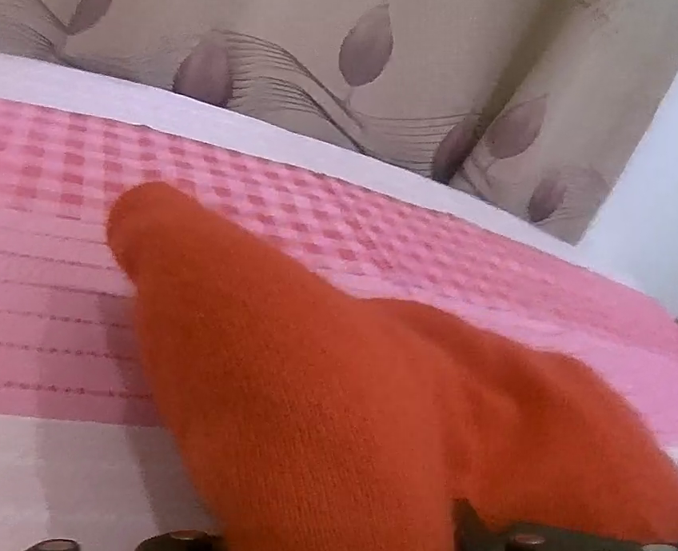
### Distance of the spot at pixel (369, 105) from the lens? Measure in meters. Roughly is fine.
0.60

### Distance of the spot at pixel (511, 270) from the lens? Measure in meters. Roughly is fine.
0.51

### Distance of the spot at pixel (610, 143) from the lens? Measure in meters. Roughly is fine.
0.69

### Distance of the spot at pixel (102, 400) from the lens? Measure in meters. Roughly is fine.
0.19

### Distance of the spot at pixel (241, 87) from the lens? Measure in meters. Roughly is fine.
0.55

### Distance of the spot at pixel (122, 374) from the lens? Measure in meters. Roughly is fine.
0.20

